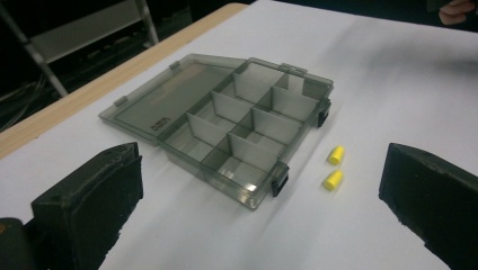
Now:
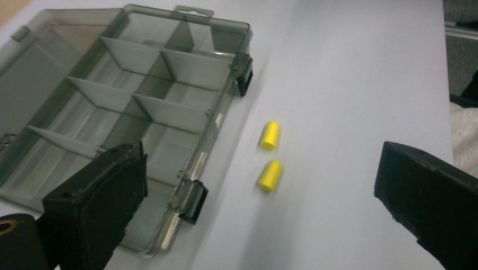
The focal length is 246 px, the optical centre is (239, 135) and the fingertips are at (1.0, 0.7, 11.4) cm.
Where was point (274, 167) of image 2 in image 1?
[337, 174]
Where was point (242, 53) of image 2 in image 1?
[326, 98]
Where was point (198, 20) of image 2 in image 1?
[297, 74]
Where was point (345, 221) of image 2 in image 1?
[388, 223]
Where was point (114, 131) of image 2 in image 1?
[233, 130]
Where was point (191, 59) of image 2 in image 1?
[290, 95]
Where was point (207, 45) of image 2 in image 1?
[297, 91]
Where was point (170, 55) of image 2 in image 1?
[276, 91]
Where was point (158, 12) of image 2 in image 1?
[270, 65]
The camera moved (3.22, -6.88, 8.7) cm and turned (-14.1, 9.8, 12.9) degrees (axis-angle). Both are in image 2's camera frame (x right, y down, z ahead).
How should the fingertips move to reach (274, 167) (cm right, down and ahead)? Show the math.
In image 1: (337, 174)
Lens distortion: small
With the camera's turn undone = (337, 174) rotated by (14.1, -9.8, -12.9) degrees = (290, 96)
Disparity in y = 96 - 167 = -71 px
Pixels from centre = 96 - 135 = -39 px
Depth = (focal length × move down - pixels from centre × move ahead) / disparity = (246 × (-6.88) - (-39) × 8.7) / (-71) = (-1692.48 - (-339.3)) / (-71) = -1353.18 / (-71) = 19.1 cm
Right of the camera = (x - centre x) × depth / focal length = (274 - 239) × 19.1 / 246 = 2.7 cm
Down from the camera = (y - centre y) × depth / focal length = (167 - 135) × 19.1 / 246 = 2.5 cm
Offset = (right, down, depth) - fingertips = (2.7, 2.5, 19.1) - (1.0, 0.7, 11.4) = (1.7, 1.8, 7.7) cm
Would closing now pinch that exact spot? no
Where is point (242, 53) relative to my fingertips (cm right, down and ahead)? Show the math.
In image 1: (326, 98)
Lens distortion: small
With the camera's turn undone = (326, 98) rotated by (14.1, -9.8, -12.9) degrees = (268, 21)
Disparity in y = 21 - 53 = -32 px
Pixels from centre = 21 - 135 = -114 px
Depth = (focal length × move down - pixels from centre × move ahead) / disparity = (246 × (-6.88) - (-114) × 8.7) / (-32) = (-1692.48 - (-991.8)) / (-32) = -700.68 / (-32) = 21.9 cm
Right of the camera = (x - centre x) × depth / focal length = (242 - 239) × 21.9 / 246 = 0.3 cm
Down from the camera = (y - centre y) × depth / focal length = (53 - 135) × 21.9 / 246 = -7.3 cm
Offset = (right, down, depth) - fingertips = (0.3, -7.3, 21.9) - (1.0, 0.7, 11.4) = (-0.7, -8.0, 10.5) cm
Would closing now pinch that exact spot? no
